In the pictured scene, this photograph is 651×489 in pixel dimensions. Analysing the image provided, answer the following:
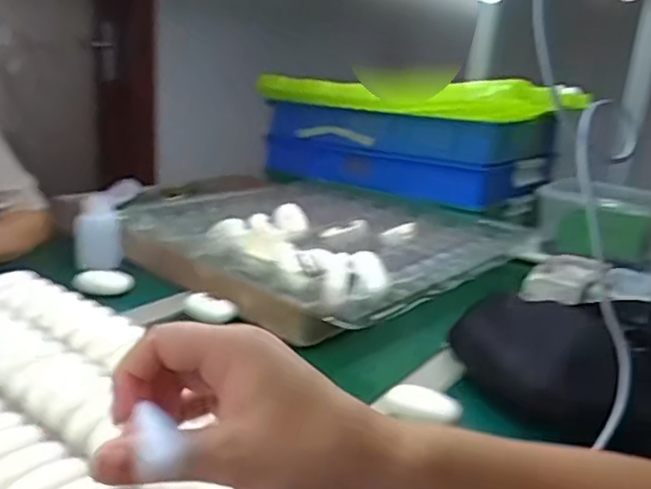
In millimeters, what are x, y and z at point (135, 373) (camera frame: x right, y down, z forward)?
(-83, 56, 264)

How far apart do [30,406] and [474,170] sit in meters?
0.77

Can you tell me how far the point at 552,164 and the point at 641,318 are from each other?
43.2 cm

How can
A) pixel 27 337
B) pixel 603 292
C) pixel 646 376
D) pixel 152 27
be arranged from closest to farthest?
pixel 27 337, pixel 646 376, pixel 603 292, pixel 152 27

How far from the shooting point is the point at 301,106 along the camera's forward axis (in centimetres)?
119.8

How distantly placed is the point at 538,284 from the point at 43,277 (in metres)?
0.67

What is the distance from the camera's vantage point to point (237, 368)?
260 millimetres

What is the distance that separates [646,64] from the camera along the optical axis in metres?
1.02

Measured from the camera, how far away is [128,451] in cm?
23.8

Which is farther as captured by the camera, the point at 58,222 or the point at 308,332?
the point at 58,222

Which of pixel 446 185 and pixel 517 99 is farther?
pixel 446 185

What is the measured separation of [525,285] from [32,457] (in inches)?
26.31

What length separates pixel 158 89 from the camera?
1.71m

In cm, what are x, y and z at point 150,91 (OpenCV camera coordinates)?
(-50.9, -44.4, 175.1)

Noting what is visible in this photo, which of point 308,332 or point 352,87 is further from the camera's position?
point 352,87

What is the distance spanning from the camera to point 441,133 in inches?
41.61

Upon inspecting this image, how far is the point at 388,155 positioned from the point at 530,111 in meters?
0.26

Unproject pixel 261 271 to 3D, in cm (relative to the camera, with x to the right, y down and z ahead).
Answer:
(-7.8, 3.3, 73.3)

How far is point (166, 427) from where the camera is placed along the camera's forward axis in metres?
0.25

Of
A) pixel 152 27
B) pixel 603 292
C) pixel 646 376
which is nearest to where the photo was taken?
pixel 646 376

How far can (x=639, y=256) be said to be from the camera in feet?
3.76

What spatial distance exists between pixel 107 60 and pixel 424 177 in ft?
3.78

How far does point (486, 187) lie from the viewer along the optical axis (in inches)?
42.14
